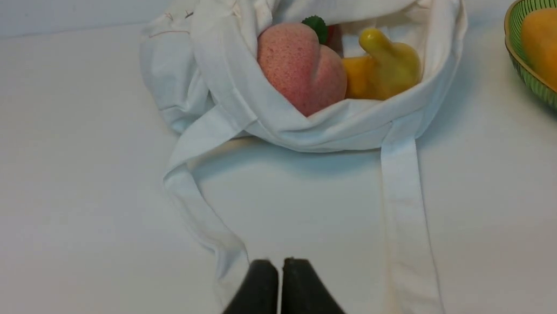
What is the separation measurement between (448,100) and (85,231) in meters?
0.279

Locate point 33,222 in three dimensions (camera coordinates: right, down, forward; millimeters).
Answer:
(-160, 43, 315)

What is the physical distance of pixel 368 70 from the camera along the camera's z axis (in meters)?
0.316

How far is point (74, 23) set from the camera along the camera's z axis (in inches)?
20.76

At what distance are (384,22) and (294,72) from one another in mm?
136

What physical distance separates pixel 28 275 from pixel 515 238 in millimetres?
281

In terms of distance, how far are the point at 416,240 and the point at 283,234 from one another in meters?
0.077

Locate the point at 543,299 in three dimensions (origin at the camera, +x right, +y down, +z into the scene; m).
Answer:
(0.134, 0.072, 0.248)

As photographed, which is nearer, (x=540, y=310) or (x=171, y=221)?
(x=540, y=310)

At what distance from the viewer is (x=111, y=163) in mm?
356

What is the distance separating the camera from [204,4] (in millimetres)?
318

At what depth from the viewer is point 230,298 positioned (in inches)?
10.23

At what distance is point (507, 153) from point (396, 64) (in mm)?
101

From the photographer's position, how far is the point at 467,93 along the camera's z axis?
1.266 ft

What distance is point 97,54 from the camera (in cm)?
48.4

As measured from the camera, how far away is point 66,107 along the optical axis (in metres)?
0.416

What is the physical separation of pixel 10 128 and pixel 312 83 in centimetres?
25.9

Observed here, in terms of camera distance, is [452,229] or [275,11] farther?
[275,11]

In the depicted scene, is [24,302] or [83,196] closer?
[24,302]

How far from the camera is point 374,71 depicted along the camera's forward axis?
31.1 cm

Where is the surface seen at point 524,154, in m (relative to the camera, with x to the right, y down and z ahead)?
(0.163, -0.002, 0.329)
